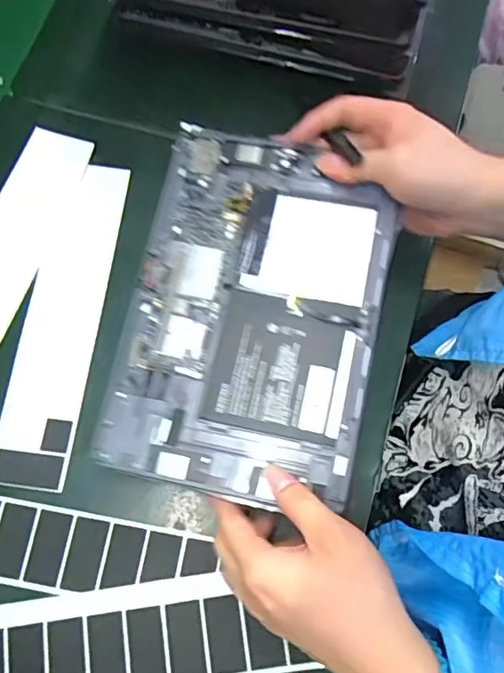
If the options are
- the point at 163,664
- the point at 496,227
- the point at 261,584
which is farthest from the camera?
the point at 496,227

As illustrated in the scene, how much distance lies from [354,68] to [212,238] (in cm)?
20.5

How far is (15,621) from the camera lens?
347 mm

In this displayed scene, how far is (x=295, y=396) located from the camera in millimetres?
346

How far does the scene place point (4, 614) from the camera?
34.9 centimetres

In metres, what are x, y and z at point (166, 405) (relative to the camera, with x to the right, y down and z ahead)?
(-0.057, 0.048, 0.351)

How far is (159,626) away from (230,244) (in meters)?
0.271

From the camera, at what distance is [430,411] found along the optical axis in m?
0.378

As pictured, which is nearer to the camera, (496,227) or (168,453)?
(168,453)

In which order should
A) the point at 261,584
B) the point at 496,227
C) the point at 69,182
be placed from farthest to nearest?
the point at 69,182, the point at 496,227, the point at 261,584

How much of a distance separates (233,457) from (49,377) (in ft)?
0.533

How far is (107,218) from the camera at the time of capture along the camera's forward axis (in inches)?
17.37

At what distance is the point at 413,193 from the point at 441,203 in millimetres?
21

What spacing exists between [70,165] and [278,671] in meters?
0.420

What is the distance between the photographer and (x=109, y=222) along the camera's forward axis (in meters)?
0.440

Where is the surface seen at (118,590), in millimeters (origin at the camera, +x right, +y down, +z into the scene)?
(-93, 178, 354)

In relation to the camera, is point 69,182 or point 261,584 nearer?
point 261,584

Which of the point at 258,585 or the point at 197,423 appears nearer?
the point at 258,585

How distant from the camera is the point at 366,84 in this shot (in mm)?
469

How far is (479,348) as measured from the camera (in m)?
0.322

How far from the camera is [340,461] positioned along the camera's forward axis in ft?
1.092

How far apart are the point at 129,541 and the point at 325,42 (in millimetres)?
419

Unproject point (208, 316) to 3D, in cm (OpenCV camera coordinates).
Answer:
(-3.0, -1.2, 36.9)
